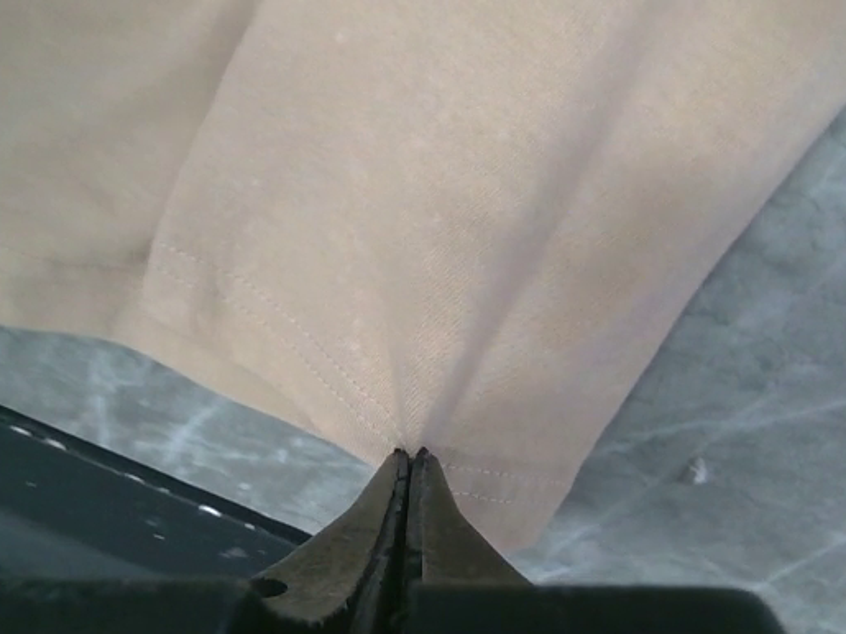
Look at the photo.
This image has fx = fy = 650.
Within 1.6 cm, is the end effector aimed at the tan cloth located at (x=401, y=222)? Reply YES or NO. NO.
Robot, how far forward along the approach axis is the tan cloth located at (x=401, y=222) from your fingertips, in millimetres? 44 mm more.
